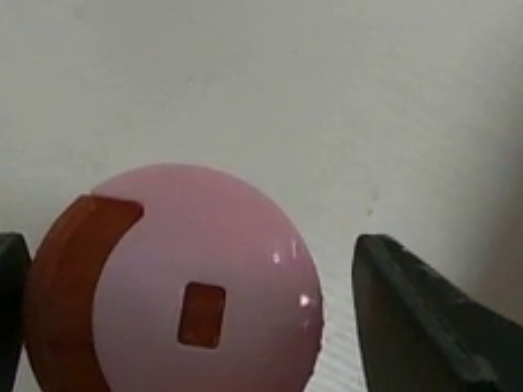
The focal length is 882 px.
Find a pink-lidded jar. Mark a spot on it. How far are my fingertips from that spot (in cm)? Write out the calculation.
Where the fingertips would meet: pixel (187, 257), depth ≈ 14.9 cm
Pink-lidded jar: pixel (233, 374), depth ≈ 13.4 cm
Forward = object depth − fingertip depth = 13.4 − 14.9 = -1.5 cm
Right of the fingertips ≈ 0.7 cm
Down from the fingertips ≈ 1.6 cm
Straight-line distance = √(forward² + right² + down²) = √((-1.5)² + 0.7² + 1.6²) = 2.3 cm
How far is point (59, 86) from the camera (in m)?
0.250
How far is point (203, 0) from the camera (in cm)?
26.1
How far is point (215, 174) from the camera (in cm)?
14.2
